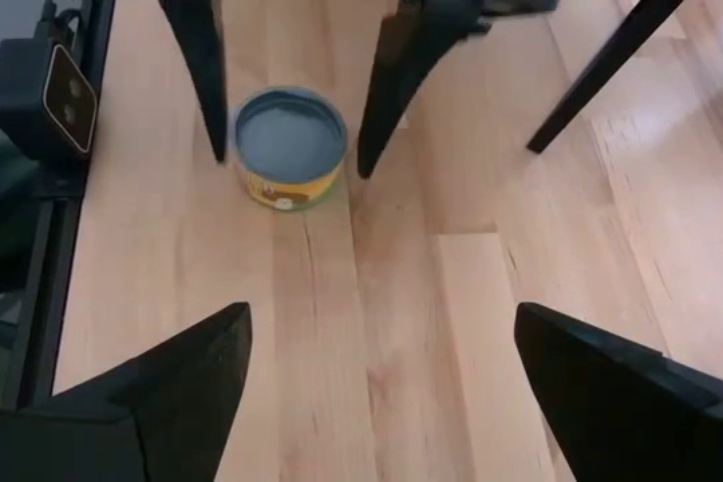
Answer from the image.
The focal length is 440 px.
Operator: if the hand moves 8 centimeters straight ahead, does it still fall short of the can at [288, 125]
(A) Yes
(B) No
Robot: (A)
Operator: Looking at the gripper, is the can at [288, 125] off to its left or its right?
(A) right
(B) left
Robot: (B)
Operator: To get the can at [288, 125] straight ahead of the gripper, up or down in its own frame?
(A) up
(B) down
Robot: (A)
